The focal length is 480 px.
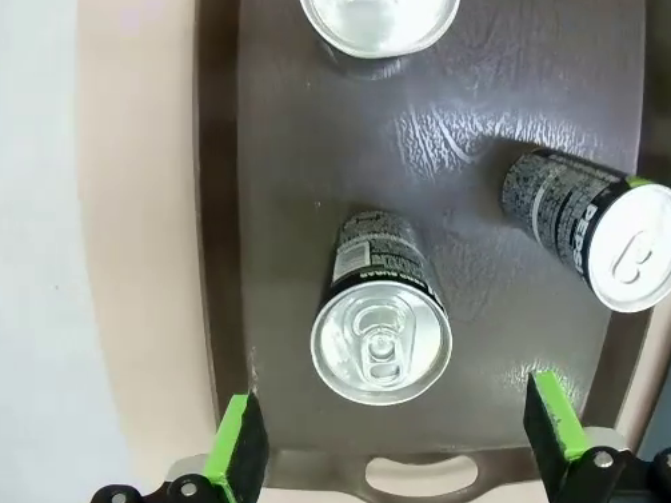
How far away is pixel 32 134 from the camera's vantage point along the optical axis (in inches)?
10.66

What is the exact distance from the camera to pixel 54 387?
0.34 metres

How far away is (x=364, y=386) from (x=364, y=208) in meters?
0.13

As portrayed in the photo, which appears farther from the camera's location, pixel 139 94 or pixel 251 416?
pixel 139 94

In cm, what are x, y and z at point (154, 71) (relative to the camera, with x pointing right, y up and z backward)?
(-10.7, 10.5, -25.8)

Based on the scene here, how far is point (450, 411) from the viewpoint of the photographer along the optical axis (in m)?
0.32

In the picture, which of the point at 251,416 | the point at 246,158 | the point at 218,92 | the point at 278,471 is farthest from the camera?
the point at 278,471

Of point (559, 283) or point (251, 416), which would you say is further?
point (559, 283)

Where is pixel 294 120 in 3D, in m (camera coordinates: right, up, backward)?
(-0.023, 0.073, -0.264)

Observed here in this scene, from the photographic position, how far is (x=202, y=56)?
9.16 inches

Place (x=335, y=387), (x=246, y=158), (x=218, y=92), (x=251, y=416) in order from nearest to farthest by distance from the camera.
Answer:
1. (x=251, y=416)
2. (x=335, y=387)
3. (x=218, y=92)
4. (x=246, y=158)

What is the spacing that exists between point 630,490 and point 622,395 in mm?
252

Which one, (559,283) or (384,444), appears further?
(384,444)

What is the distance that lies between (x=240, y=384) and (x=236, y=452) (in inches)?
8.53

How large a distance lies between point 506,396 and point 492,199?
0.14 m

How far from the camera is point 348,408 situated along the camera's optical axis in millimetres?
324

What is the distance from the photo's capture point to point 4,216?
0.952ft

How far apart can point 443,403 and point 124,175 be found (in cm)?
26.0

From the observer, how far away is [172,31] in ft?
0.82

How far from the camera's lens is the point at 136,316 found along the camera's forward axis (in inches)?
12.15

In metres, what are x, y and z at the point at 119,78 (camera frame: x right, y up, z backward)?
(-0.131, 0.104, -0.259)

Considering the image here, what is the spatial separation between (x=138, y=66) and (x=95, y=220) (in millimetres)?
102

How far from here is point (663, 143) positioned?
24.9cm
